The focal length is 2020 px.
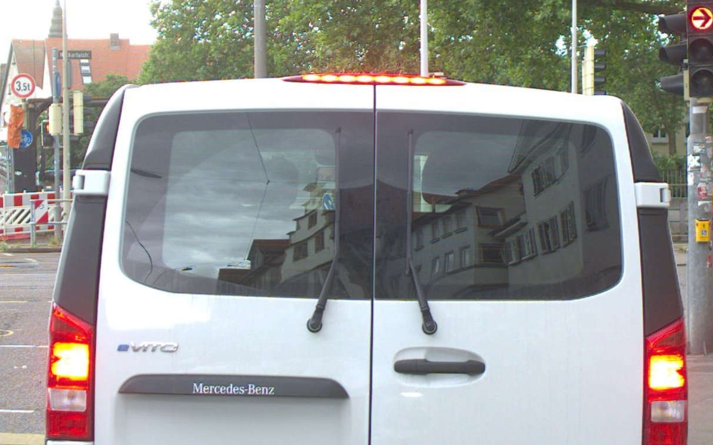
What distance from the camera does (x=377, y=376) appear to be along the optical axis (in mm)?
5462

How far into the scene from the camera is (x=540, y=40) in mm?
49518

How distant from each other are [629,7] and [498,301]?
44495 millimetres

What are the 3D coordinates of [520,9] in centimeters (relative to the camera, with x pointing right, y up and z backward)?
(410, 527, -5039)

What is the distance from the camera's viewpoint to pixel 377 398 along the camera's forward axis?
215 inches

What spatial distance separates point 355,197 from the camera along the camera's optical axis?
18.1ft

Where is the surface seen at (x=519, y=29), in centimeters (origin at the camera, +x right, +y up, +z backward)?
(424, 499, -5261)

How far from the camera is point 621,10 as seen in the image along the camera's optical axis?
5754cm

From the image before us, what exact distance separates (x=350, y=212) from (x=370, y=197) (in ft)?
0.57

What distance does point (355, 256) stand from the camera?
5506mm

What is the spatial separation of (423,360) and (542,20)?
4518cm

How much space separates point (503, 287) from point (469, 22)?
43.8 meters

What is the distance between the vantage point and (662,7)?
49.4m

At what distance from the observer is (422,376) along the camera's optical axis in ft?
18.0

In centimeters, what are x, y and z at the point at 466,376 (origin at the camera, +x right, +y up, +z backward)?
(30, -42, -547)

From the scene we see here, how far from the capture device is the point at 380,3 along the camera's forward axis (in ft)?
159

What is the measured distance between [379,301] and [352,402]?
0.92 feet
